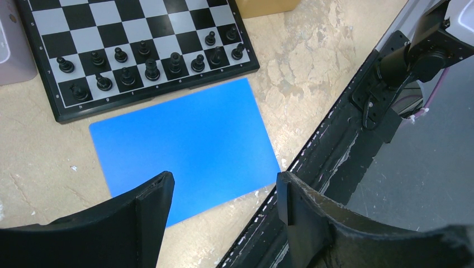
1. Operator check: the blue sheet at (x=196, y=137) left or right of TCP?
Left.
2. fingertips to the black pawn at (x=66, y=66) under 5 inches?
No.
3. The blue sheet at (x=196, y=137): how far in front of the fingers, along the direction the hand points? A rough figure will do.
14 centimeters.
